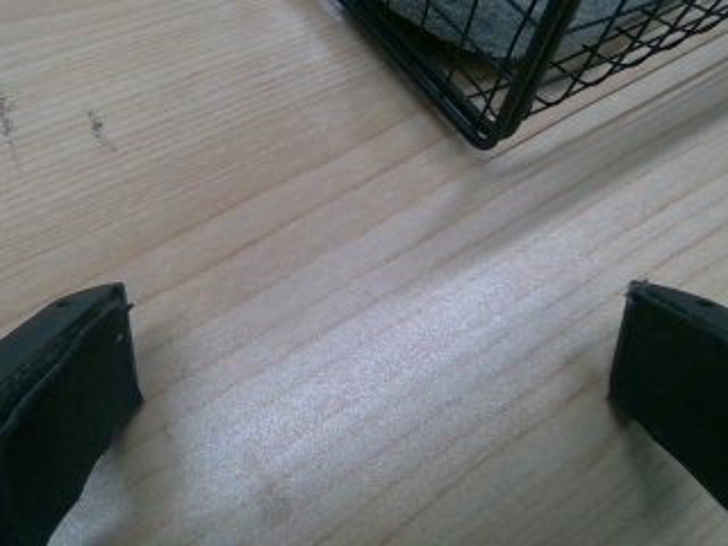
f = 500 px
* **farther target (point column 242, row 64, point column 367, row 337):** Point column 242, row 64
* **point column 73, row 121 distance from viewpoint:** 121 millimetres
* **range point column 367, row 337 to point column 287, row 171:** 46 millimetres
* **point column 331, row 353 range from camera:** 100 millimetres
